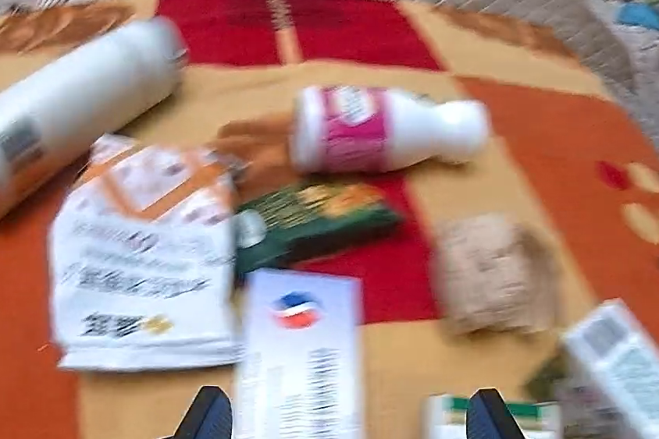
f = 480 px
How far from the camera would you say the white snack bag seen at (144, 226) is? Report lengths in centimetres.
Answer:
about 20.0 cm
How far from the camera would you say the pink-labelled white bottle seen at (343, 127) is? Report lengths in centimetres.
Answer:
about 24.0 cm
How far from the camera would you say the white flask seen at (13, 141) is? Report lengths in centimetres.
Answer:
about 19.9 cm
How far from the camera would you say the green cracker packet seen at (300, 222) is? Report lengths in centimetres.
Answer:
about 22.3 cm
